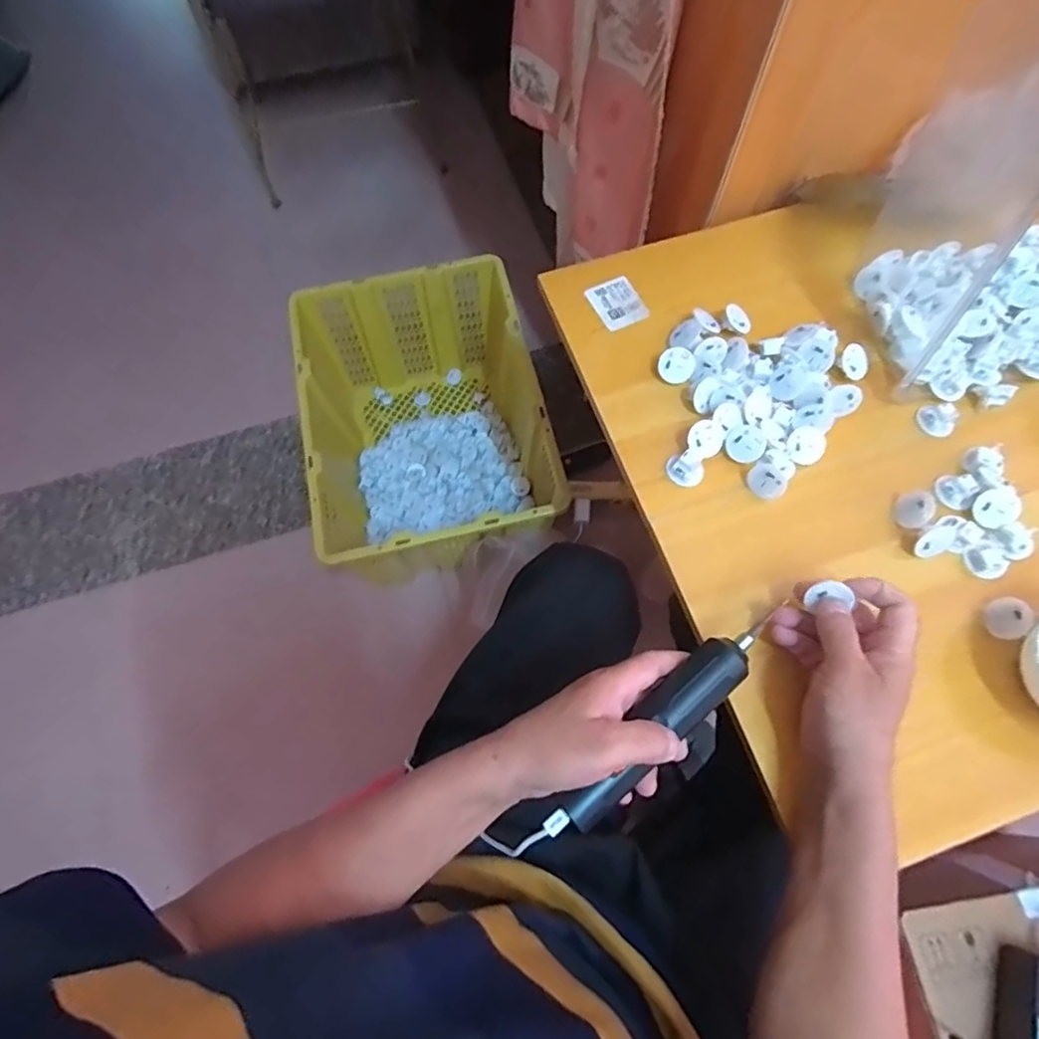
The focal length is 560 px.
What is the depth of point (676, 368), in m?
0.533
